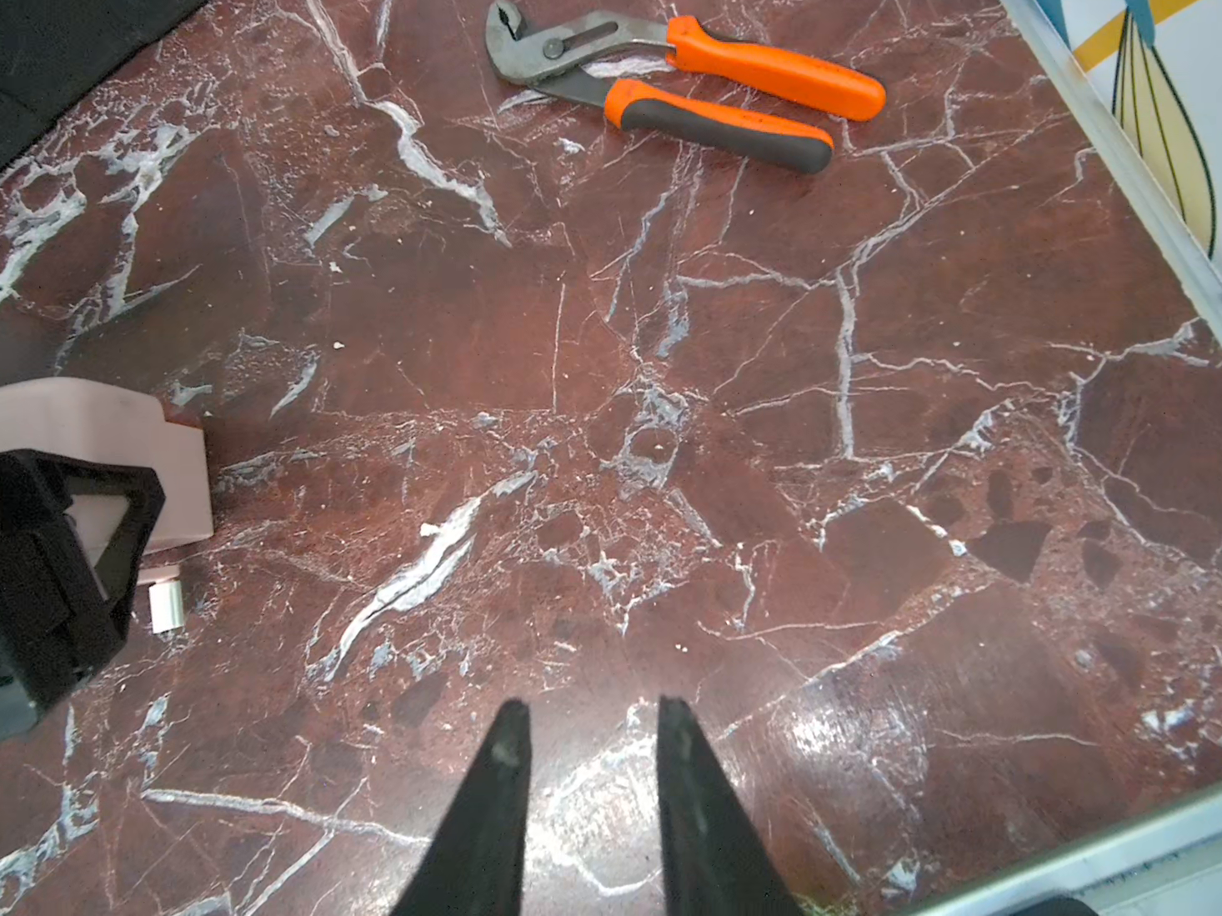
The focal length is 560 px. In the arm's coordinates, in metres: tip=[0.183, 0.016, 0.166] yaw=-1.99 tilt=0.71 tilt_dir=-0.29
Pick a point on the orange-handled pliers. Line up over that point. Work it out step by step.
Orange-handled pliers: pixel (539, 59)
Where the gripper would land: (633, 623)
Gap right in the picture ≈ -0.045 m
Gap up in the picture ≈ 0.257 m
Picture right, in the arm's axes = (cos(yaw), sin(yaw)) = (cos(-1.99), sin(-1.99)) = (-0.407, -0.913)
Picture up, in the arm's axes = (-sin(yaw), cos(yaw)) = (0.913, -0.407)
Move = gap right × picture right + gap up × picture up = -0.045 × (-0.407, -0.913) + 0.257 × (0.913, -0.407) = (0.253, -0.064) m
New position = tip + move = (0.183, 0.016) + (0.253, -0.064) = (0.436, -0.048) m
Length of the move = √(0.253² + (-0.064)²) = 0.261 m
Already lined up (within 0.02 m)? 0.261 ≥ 0.02, so no
